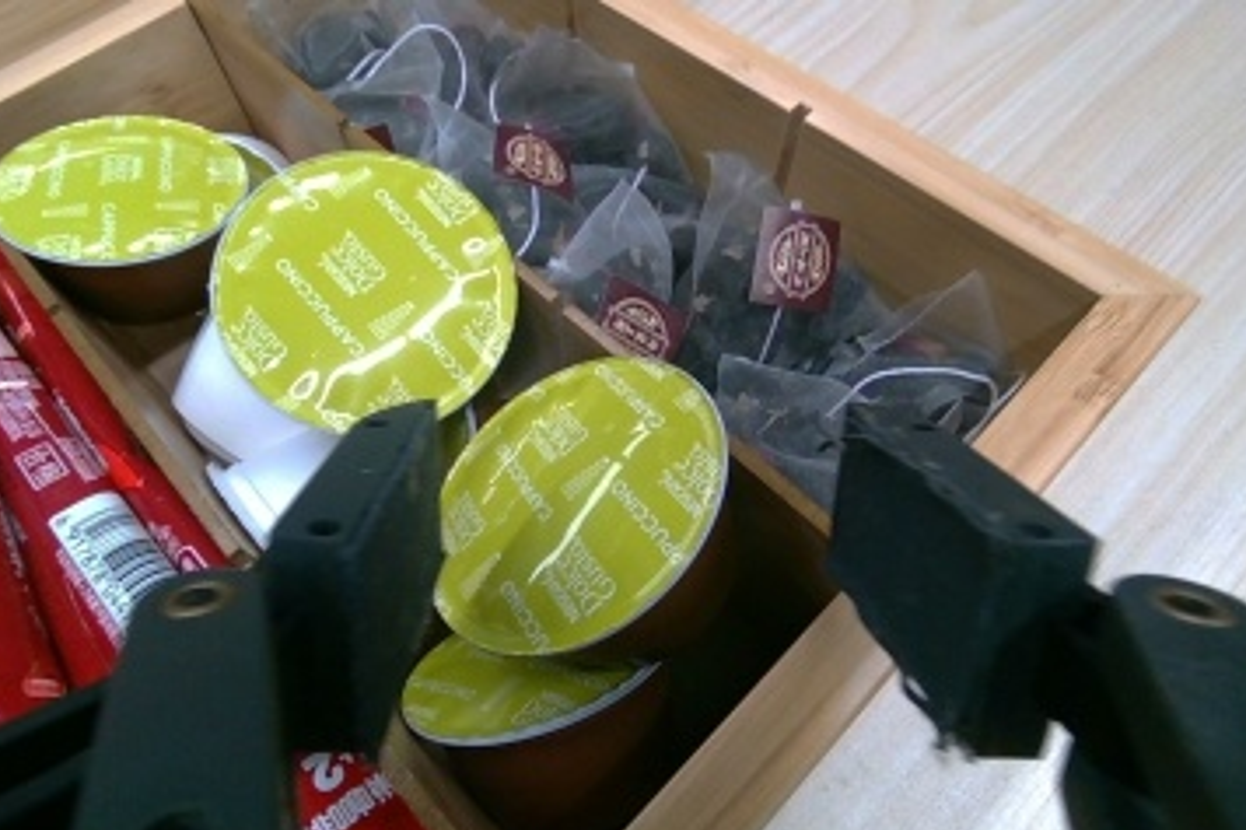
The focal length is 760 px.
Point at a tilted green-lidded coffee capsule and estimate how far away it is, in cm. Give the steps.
Location: (586, 506)
Edge pixels: (456, 627), (696, 386)
Apparent size = √((696 − 456)² + (627 − 386)²) = 340 px
Actual size ≈ 5.2 cm
Distance = focal length × actual size ÷ apparent size = 760 × 5.2 ÷ 340 = 11.6 cm
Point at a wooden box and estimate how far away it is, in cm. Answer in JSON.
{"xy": [1121, 313], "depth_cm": 12.9}
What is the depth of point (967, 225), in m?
0.14
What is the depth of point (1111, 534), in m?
0.18
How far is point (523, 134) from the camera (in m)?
0.17
